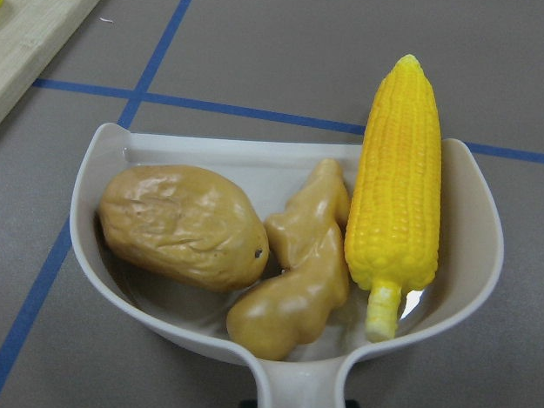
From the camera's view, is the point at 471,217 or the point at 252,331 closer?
the point at 252,331

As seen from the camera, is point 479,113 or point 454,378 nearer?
point 454,378

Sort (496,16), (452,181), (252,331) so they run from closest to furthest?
(252,331), (452,181), (496,16)

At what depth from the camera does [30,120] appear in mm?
290

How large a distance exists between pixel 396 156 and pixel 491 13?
0.290 meters

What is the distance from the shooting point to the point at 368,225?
0.205 m

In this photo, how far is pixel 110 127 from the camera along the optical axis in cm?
24.9

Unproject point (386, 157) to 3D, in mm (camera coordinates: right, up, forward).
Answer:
(64, 26, 229)

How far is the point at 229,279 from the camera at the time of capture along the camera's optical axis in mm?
193

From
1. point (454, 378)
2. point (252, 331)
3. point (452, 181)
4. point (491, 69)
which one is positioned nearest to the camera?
point (252, 331)

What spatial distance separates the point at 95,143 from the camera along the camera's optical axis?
233mm

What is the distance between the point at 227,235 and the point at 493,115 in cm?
25.5

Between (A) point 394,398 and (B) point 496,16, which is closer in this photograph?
(A) point 394,398

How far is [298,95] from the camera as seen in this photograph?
12.73 inches

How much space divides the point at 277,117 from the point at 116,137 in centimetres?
11.8

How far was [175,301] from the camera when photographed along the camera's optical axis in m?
0.214

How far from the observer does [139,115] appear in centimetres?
30.0

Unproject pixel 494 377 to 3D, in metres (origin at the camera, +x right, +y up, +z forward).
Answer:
(0.117, -0.091, 0.212)

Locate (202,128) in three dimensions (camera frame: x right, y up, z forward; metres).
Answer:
(-0.051, 0.056, 0.296)

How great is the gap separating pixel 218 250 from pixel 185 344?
0.147 ft

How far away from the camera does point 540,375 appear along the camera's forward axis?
214mm

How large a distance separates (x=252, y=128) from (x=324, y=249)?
129 millimetres

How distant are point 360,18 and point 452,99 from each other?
125 millimetres
